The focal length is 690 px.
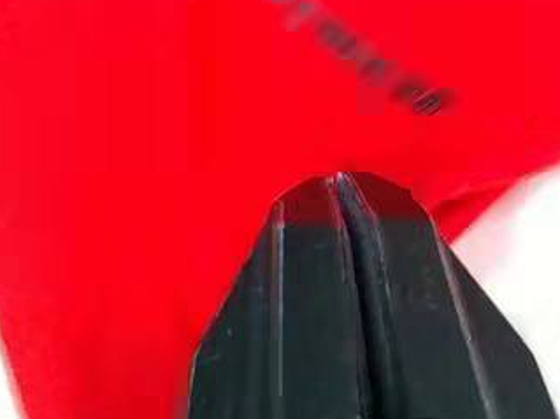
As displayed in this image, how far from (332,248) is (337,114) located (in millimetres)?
43

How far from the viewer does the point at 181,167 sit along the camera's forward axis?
0.377 ft

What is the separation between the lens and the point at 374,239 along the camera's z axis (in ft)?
0.23

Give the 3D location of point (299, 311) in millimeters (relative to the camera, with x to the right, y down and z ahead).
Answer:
(2, 9, 64)

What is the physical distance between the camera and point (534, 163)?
11.0 centimetres

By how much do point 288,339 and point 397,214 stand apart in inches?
0.83

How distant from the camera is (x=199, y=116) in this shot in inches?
4.60

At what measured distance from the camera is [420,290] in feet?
0.22

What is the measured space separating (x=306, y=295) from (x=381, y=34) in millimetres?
60

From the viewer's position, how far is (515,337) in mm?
66

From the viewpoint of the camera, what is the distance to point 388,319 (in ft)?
0.20

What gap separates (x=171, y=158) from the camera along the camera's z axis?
4.58 inches

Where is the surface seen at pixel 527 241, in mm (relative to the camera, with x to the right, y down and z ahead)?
(42, 5, 118)

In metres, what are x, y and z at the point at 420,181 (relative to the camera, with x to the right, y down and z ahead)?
(0.022, -0.004, 0.107)

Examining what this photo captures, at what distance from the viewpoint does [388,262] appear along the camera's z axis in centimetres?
6.8
